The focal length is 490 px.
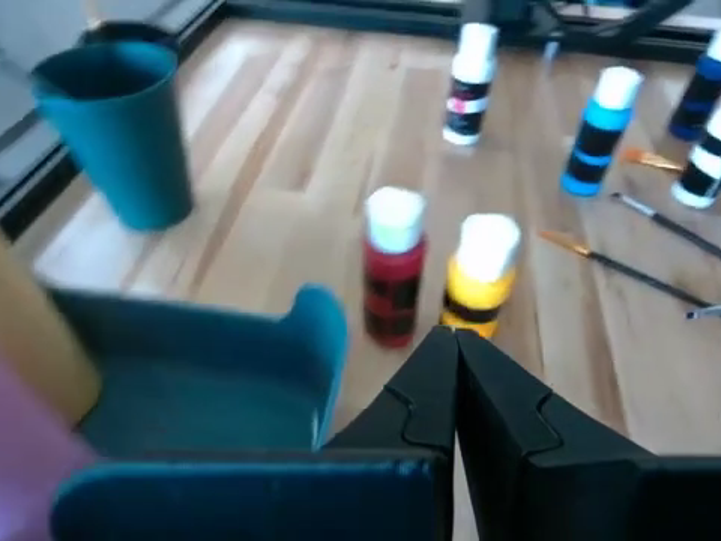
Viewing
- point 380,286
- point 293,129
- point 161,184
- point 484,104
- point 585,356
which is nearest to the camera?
point 380,286

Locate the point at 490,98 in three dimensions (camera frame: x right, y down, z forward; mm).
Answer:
(141, -185, 513)

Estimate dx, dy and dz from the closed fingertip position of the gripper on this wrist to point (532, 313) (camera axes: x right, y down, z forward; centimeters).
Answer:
(9.3, 0.8, 20.4)

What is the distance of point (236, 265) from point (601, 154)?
28.9cm

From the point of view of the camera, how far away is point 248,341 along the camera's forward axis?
25.9 cm

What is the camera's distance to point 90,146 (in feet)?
1.01

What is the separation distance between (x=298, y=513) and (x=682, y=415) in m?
0.30

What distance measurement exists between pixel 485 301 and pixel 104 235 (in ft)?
0.92

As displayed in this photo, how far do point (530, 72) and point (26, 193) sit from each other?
19.97 inches

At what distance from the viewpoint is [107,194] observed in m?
0.34

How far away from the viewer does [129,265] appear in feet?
1.14

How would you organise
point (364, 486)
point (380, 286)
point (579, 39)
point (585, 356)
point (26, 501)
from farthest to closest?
point (579, 39) > point (585, 356) > point (380, 286) > point (26, 501) > point (364, 486)

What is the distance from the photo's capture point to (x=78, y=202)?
15.45 inches

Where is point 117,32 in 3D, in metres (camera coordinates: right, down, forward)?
(-0.236, -0.234, 0.503)

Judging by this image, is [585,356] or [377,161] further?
[377,161]

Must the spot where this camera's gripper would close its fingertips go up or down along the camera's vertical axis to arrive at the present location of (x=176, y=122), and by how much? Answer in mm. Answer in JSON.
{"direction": "up", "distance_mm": 117}

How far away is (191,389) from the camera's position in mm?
277

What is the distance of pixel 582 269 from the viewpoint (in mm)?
338

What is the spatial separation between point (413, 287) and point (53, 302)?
18.7 cm

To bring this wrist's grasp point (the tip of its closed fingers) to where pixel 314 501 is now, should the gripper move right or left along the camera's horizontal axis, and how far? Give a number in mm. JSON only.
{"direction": "left", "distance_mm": 25}

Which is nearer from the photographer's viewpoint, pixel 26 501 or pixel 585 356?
pixel 26 501

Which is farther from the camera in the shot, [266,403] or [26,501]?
[266,403]

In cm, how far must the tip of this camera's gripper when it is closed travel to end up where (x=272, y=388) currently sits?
18.5

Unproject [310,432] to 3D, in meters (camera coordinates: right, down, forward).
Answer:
(-0.026, 0.085, 0.258)

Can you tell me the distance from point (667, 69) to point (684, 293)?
0.40 m

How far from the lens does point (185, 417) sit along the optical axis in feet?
0.87

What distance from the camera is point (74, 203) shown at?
39.1 cm
